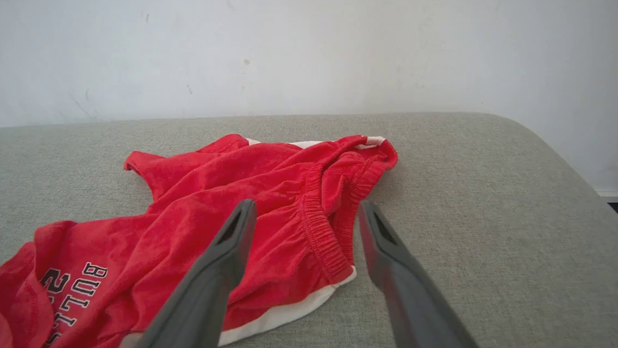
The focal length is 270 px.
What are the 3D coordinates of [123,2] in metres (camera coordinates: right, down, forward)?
(-0.298, -0.275, 0.416)

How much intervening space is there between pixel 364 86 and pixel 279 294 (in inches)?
16.52

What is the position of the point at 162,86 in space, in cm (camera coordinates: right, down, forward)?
(-28.5, -16.9, 51.4)

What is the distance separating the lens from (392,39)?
43.1 cm

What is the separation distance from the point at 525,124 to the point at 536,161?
0.270 meters

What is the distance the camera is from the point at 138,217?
224 millimetres

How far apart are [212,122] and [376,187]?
264 mm

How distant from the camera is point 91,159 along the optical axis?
1.060 ft

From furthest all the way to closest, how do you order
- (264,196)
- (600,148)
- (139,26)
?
(600,148), (139,26), (264,196)

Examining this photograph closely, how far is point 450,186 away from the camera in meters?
0.267

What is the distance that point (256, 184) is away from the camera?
0.774 feet

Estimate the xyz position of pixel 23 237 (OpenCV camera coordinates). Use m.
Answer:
(-0.259, 0.058, 0.230)

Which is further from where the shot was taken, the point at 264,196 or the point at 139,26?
the point at 139,26

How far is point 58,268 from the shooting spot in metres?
0.201

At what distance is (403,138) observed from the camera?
339 millimetres

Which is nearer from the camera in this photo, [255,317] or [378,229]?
[378,229]

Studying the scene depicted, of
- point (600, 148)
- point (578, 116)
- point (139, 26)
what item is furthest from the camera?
point (600, 148)

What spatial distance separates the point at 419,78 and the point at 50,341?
548 mm

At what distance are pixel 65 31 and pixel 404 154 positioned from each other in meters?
0.603

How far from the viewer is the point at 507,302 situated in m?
0.182

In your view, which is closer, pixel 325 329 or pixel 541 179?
pixel 325 329

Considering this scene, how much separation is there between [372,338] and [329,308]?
3.2 cm

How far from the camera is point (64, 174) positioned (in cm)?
30.0
